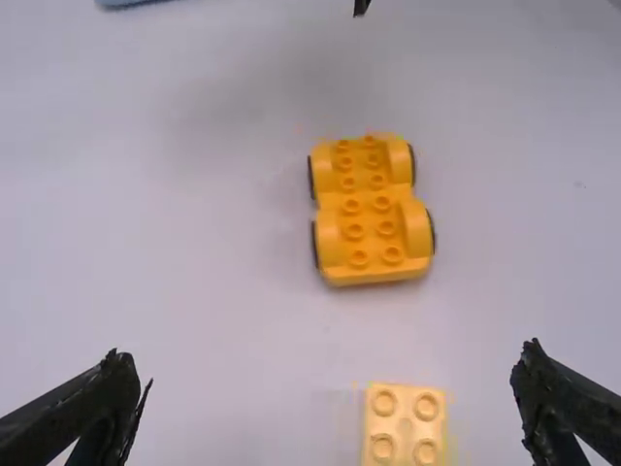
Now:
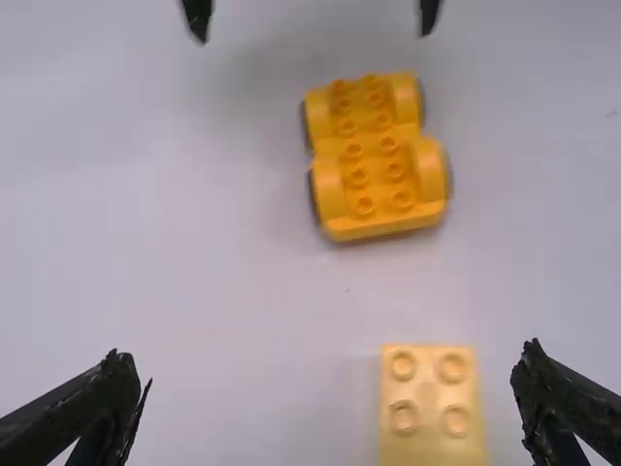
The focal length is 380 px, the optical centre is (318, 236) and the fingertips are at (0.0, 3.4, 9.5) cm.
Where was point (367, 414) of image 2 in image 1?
[349, 443]
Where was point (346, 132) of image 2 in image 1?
[346, 188]
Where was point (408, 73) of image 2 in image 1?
[401, 138]
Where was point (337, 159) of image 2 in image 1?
[336, 212]
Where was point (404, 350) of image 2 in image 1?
[386, 389]
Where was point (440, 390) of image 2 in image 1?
[415, 426]
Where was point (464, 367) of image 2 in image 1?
[436, 407]
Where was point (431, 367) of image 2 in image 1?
[408, 405]
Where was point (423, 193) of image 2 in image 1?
[411, 250]
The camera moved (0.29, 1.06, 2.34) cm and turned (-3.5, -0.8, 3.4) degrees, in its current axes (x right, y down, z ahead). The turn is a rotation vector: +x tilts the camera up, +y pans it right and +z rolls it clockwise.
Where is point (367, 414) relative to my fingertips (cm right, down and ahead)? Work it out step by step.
Same point in image 1: (349, 443)
Lens distortion: small
With the camera's turn undone = (349, 443) rotated by (3.5, 0.8, -3.4) degrees = (365, 412)
Disparity in x = 365 − 367 = -2 px, too small to triangulate
Estimated depth ≈ 14.1 cm
Right of the camera = (x − centre x) × depth / focal length = (367 − 318) × 14.1 / 380 = 1.8 cm
Down from the camera = (y − centre y) × depth / focal length = (414 − 236) × 14.1 / 380 = 6.6 cm
Offset = (right, down, depth) − fingertips = (1.8, 6.6, 14.1) − (0.0, 3.4, 9.5) = (1.8, 3.2, 4.6) cm
Between the fingers? no
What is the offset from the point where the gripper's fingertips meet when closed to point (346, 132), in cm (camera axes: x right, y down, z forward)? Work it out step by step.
Same point in image 1: (346, 188)
Lens distortion: small
With the camera's turn undone = (346, 188) rotated by (3.5, 0.8, -3.4) degrees = (348, 162)
Disparity in y = 162 − 132 = 30 px
Pixels from centre = 162 − 236 = -74 px
Depth = (focal length × move down − pixels from centre × move ahead) / disparity = (380 × 1.06 − (-74) × 2.34) / 30 = (402.8 − (-173.16)) / 30 = 575.96 / 30 = 19.2 cm
Right of the camera = (x − centre x) × depth / focal length = (346 − 318) × 19.2 / 380 = 1.4 cm
Down from the camera = (y − centre y) × depth / focal length = (132 − 236) × 19.2 / 380 = -5.3 cm
Offset = (right, down, depth) − fingertips = (1.4, -5.3, 19.2) − (0.0, 3.4, 9.5) = (1.4, -8.7, 9.7) cm
Between the fingers? no
